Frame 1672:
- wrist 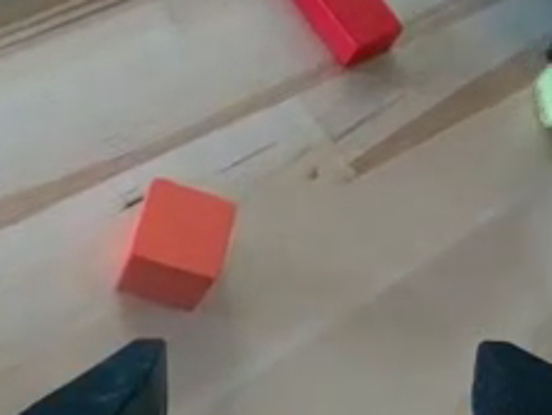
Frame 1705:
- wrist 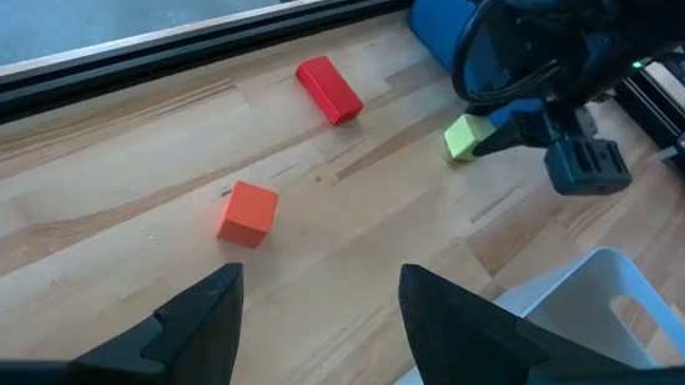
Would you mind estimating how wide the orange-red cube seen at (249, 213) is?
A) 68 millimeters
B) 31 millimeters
B
